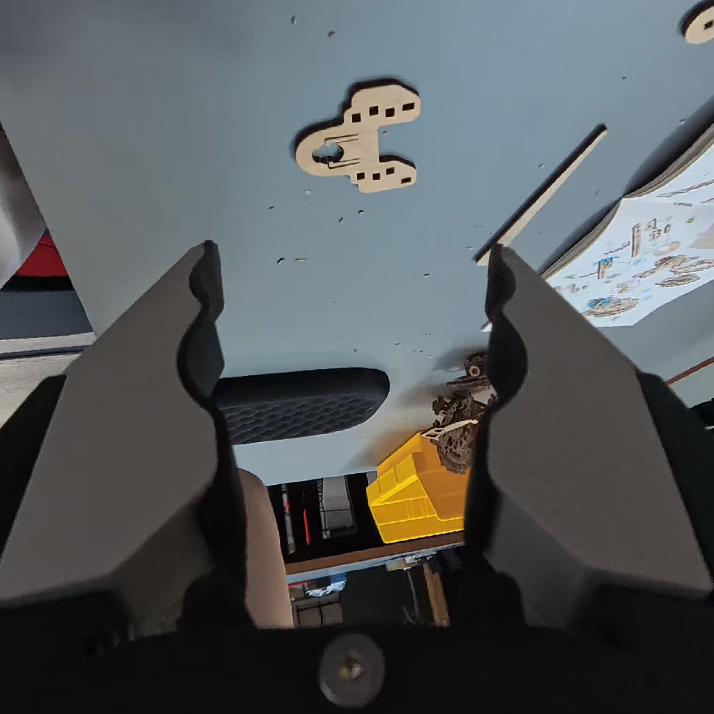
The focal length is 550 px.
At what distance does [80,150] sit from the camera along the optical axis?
183 mm

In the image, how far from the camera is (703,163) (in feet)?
0.757

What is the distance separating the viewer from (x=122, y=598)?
0.217 feet

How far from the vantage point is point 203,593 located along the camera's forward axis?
0.208 ft

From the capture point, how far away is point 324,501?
310.7cm

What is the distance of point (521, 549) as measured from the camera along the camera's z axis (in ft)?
0.237

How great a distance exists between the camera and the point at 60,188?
19.9 cm

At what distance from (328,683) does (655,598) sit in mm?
36

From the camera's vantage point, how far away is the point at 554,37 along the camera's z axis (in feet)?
0.558

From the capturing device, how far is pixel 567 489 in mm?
74

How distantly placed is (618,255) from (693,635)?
0.290 m

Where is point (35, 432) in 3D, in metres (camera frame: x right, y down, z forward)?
(-0.047, 0.010, 0.082)

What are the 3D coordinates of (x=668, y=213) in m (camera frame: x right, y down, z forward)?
(0.167, -0.079, 0.284)

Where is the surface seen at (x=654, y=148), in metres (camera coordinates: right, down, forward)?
(0.134, -0.096, 0.235)
